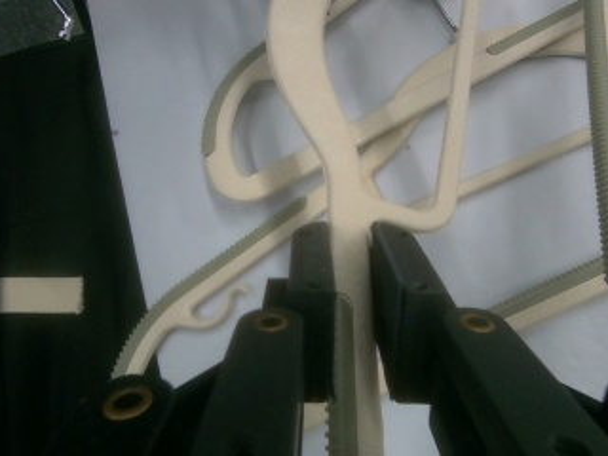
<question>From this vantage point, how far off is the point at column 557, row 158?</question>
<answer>Roughly 17.7 centimeters from the viewpoint.</answer>
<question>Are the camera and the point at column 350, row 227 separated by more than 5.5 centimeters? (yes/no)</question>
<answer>yes</answer>
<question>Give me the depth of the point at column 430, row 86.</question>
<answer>Approximately 19.1 centimeters.</answer>
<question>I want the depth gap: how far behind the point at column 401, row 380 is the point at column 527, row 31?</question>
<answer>That's about 12.1 centimeters.</answer>
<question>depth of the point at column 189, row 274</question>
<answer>Depth: 18.1 centimeters.</answer>
